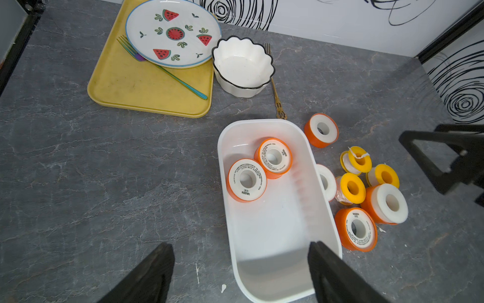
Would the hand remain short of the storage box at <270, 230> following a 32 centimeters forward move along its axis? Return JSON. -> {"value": false}
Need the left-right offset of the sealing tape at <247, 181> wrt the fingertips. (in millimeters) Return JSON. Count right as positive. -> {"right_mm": 13}
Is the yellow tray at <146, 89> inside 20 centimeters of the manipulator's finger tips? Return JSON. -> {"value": false}
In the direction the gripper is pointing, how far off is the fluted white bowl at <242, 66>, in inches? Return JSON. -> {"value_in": 15.5}
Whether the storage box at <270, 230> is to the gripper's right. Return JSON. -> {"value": true}
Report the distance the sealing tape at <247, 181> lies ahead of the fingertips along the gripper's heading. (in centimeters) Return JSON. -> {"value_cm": 18.7}
